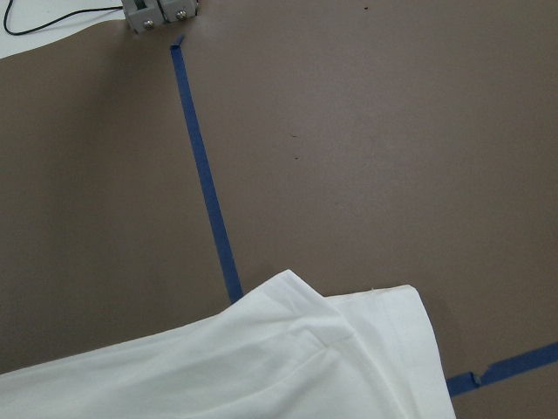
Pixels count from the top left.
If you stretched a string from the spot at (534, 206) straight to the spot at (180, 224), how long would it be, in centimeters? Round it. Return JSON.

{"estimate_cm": 26}

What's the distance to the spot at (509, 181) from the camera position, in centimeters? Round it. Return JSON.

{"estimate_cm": 29}

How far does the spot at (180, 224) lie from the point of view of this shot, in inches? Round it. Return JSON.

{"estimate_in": 12}

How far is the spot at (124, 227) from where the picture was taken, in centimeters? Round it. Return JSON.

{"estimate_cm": 31}

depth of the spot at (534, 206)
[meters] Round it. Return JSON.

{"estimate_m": 0.28}

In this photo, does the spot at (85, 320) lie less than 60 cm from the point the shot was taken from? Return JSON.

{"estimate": true}

